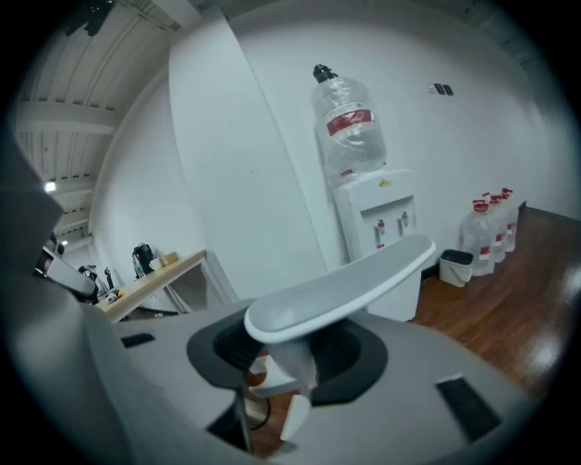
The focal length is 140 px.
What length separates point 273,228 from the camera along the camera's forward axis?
59.2cm

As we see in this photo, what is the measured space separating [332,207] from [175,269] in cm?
104.3

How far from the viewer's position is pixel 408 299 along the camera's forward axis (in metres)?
0.53

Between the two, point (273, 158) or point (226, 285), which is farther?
point (226, 285)

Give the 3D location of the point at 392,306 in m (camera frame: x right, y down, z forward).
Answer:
(0.526, 0.392, 0.547)

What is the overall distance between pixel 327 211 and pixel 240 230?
48.6 cm

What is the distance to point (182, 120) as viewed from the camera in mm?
515

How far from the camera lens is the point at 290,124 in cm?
67.3

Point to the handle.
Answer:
(340, 291)

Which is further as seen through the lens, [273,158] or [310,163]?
[310,163]

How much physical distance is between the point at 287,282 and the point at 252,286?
0.639 feet

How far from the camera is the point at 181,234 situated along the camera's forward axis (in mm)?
1003

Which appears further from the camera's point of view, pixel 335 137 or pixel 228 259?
pixel 228 259

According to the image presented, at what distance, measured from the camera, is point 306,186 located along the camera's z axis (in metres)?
0.75

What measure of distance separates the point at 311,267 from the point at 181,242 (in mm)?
1141

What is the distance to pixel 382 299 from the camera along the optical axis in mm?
542

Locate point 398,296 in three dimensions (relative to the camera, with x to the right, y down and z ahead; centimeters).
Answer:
(53.2, 32.8, 52.8)

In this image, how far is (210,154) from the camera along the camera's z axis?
0.55m
